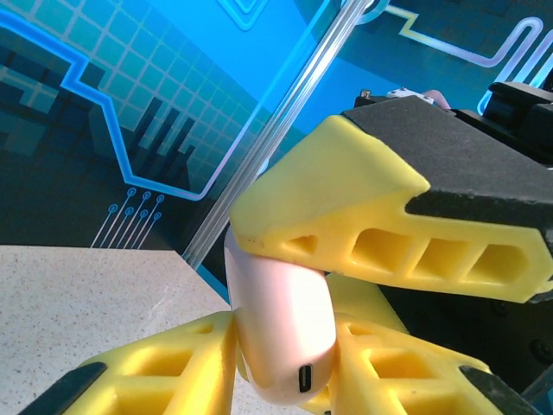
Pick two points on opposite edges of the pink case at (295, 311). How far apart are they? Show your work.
Actual size: about 2.2 cm
Endpoints: (236, 320), (332, 306)
Size in pixels = sqrt((332 - 236)^2 + (320 - 306)^2) = 97 px
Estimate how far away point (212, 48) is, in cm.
57.5
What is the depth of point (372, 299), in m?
0.132
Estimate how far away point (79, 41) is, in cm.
41.7
